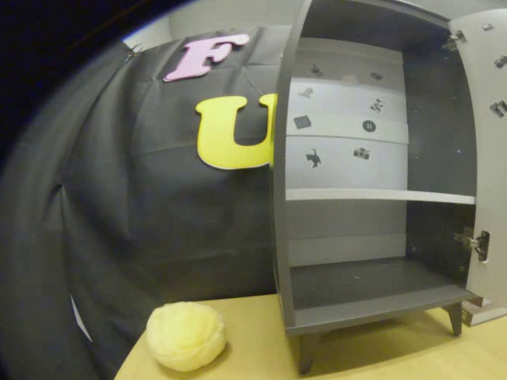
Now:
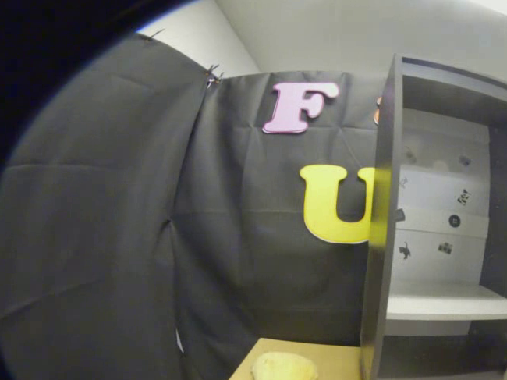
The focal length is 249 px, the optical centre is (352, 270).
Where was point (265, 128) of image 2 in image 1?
[166, 78]
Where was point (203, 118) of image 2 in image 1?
[112, 82]
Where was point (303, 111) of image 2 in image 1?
[208, 58]
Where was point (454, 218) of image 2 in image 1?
[368, 124]
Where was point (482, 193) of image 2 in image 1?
[398, 103]
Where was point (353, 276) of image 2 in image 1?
[258, 206]
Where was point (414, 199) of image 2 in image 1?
[321, 107]
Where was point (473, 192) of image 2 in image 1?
[387, 101]
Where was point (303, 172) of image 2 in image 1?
[199, 106]
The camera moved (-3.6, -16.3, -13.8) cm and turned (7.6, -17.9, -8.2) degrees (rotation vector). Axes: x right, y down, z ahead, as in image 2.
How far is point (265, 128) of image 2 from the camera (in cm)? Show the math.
In image 1: (166, 78)
Lens distortion: too large to triangulate
Depth by eye ≈ 81.5 cm
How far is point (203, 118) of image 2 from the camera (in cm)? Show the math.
In image 1: (112, 82)
Lens distortion: too large to triangulate
Depth by eye ≈ 74.3 cm
